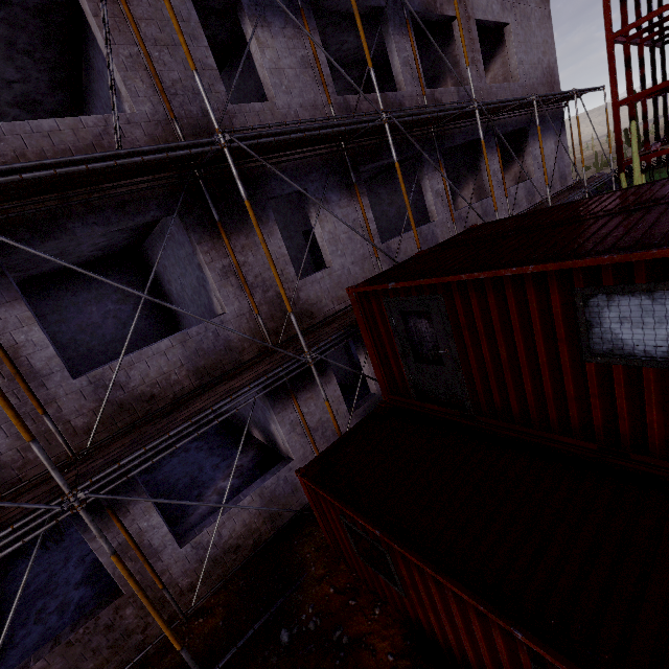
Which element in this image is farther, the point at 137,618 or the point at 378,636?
the point at 137,618

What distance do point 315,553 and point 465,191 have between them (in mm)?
14736

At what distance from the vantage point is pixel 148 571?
6.28m

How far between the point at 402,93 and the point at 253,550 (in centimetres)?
1330

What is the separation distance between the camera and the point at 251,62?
966 centimetres

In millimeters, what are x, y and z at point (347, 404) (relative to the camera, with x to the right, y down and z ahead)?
(477, 2538, 12211)

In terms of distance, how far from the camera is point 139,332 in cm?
1325

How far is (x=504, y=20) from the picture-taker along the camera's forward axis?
13.7 meters

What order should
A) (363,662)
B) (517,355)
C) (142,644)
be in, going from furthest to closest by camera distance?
1. (142,644)
2. (363,662)
3. (517,355)

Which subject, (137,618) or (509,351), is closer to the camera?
(509,351)

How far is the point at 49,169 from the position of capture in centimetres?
414

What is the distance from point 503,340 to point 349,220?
590cm

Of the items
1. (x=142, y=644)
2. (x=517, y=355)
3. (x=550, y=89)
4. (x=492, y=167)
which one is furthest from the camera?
(x=550, y=89)

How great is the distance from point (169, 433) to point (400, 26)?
503 inches

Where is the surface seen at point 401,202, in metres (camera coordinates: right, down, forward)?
(3.51, -6.89, 17.44)

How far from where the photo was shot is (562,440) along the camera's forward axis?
4.68 meters

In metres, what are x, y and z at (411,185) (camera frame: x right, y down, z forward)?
(3.81, -7.40, 16.61)

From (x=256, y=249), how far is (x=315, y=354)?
2.93 m

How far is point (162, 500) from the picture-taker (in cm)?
497

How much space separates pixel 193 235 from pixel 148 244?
233 inches

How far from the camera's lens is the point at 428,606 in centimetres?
426

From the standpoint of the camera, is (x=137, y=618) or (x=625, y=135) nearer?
(x=137, y=618)

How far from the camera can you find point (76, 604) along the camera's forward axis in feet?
25.5
